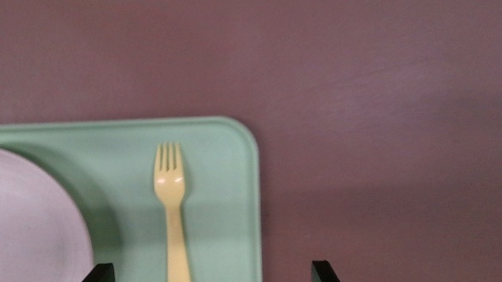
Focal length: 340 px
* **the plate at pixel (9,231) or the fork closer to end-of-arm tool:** The fork
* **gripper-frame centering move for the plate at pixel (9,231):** Left: 18.8 cm, down: 3.2 cm
